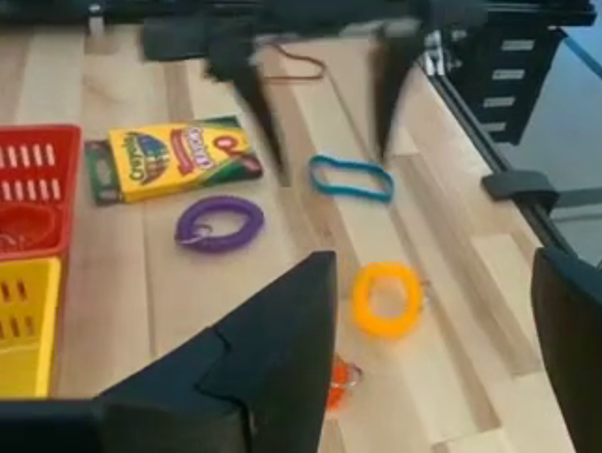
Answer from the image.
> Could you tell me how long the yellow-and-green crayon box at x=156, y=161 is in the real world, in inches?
4.4 in
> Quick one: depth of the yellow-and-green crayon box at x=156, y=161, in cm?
43.3 cm
